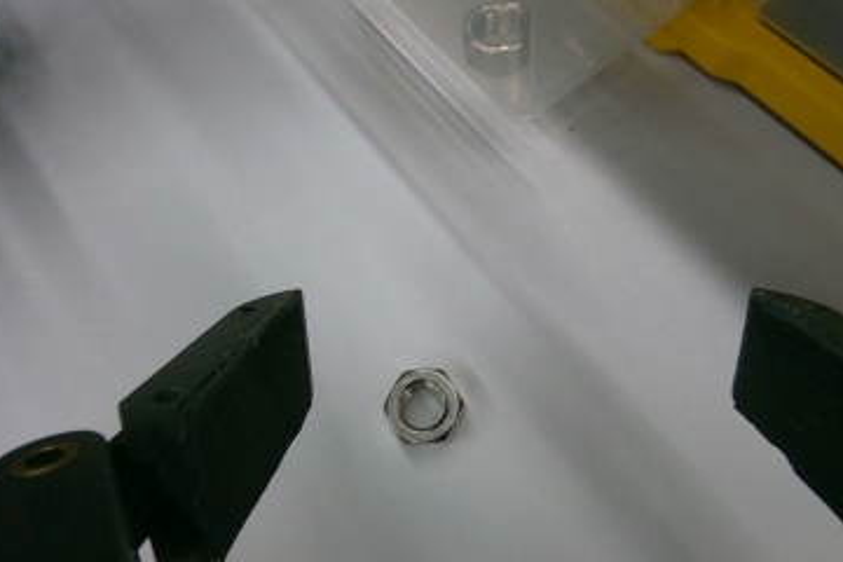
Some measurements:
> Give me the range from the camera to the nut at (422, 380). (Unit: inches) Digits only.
6
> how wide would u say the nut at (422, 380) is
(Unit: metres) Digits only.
0.02
